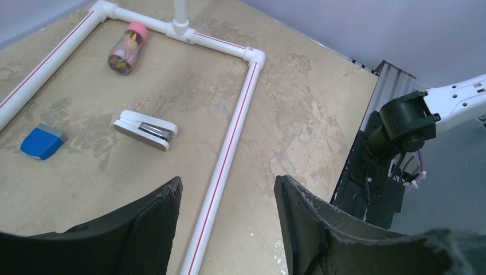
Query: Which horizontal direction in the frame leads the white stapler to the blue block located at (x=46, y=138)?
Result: left
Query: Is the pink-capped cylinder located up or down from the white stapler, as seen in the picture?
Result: up
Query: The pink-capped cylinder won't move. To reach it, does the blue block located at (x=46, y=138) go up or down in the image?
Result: up
